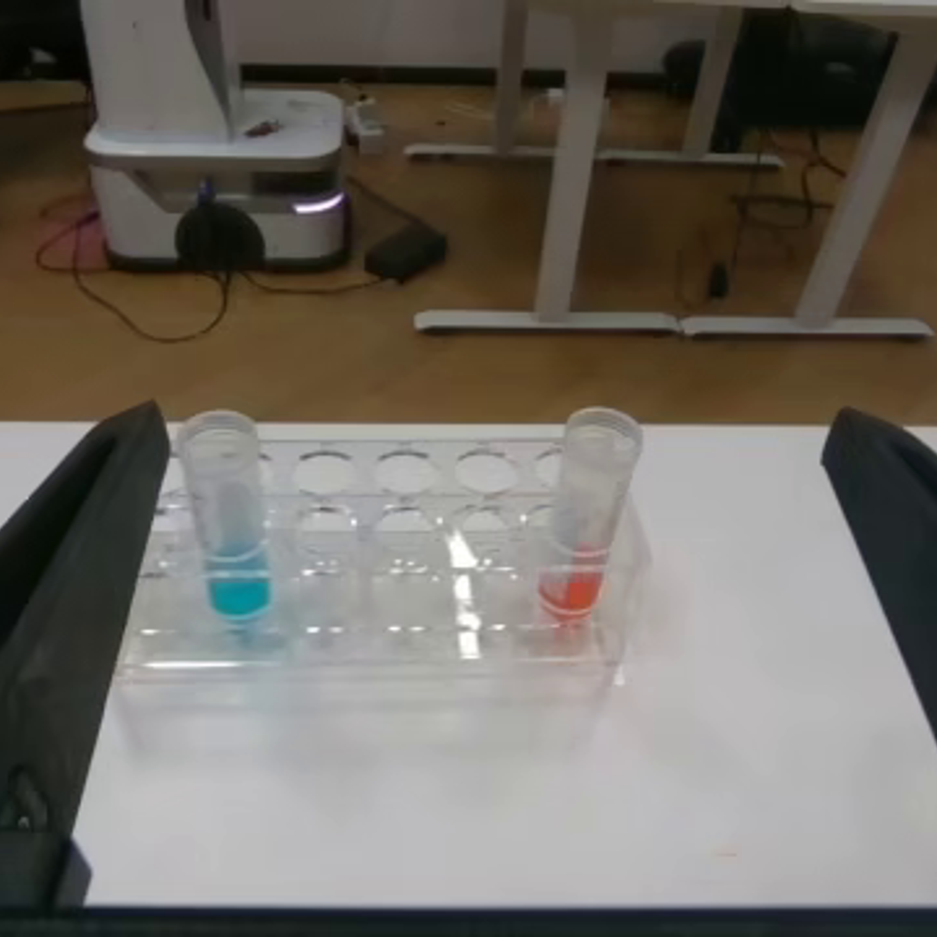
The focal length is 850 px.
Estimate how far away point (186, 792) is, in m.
0.337
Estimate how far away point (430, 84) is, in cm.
313.0
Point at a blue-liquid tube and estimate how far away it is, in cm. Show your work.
Position in the image: (230, 521)
Edges: (197, 523), (265, 516)
Span in pixels = √((265 − 197)² + (523 − 516)²) = 68 px
True span ≈ 2.6 cm
Depth = focal length × true span ÷ span in pixels = 850 × 2.6 ÷ 68 = 32.5 cm
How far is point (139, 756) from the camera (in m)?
0.346
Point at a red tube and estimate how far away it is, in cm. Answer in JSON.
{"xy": [589, 516], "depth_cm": 33.8}
